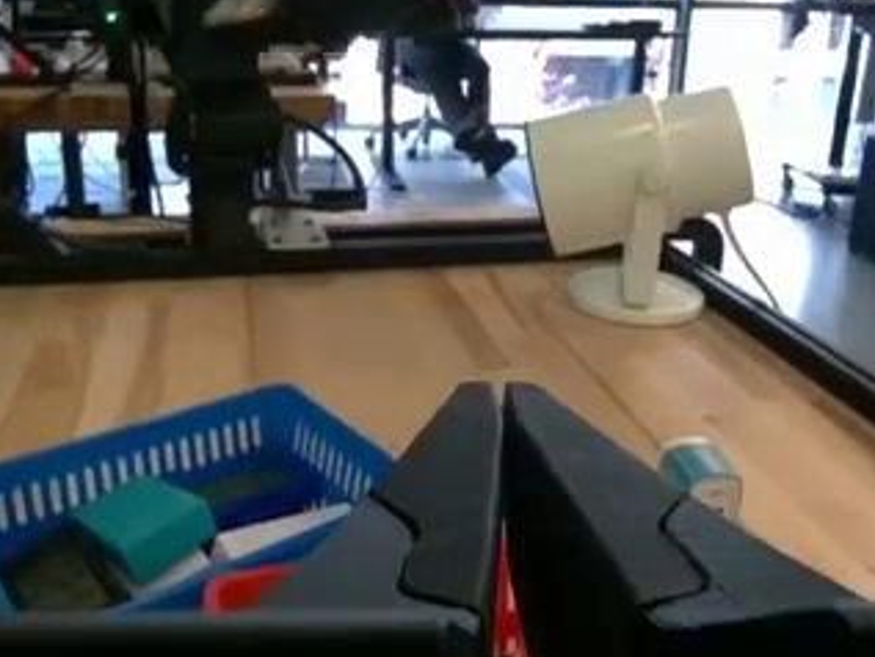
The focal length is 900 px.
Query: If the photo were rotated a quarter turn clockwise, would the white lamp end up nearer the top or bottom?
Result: bottom
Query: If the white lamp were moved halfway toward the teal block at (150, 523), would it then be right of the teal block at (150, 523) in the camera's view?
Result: yes
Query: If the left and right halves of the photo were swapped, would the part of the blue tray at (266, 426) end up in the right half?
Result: yes
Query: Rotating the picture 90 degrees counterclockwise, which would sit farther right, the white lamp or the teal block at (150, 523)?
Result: the teal block
